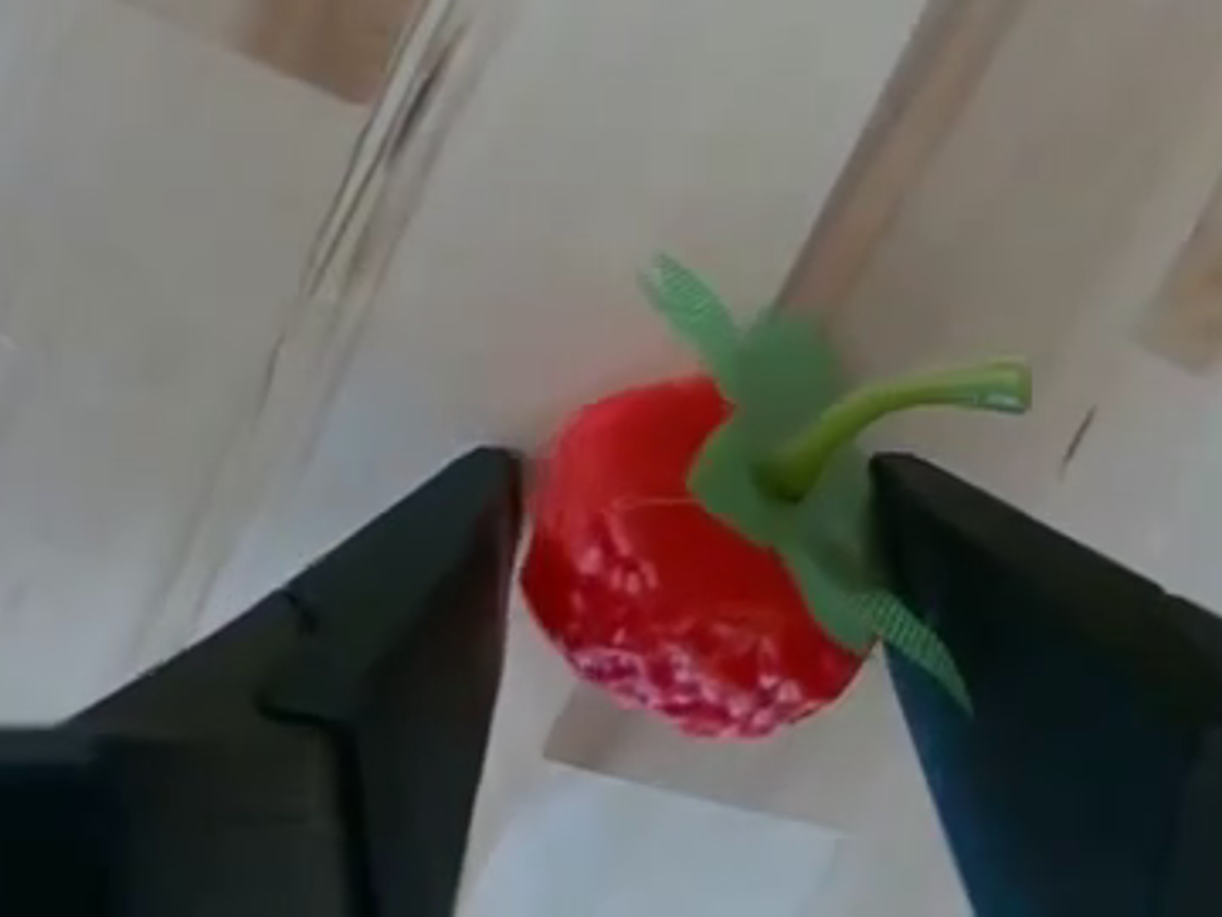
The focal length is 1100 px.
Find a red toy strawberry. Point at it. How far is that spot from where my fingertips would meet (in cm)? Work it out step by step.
Where the fingertips would meet: pixel (708, 511), depth ≈ 11.0 cm
Red toy strawberry: pixel (707, 596), depth ≈ 8.8 cm
Forward = object depth - fingertip depth = 8.8 - 11.0 = -2.2 cm
Right of the fingertips ≈ -0.2 cm
Down from the fingertips ≈ 0.3 cm
Distance = √(forward² + right² + down²) = √((-2.2)² + (-0.2)² + 0.3²) = 2.2 cm
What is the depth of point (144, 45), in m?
0.08
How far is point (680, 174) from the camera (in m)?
0.09
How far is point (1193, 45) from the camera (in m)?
0.10
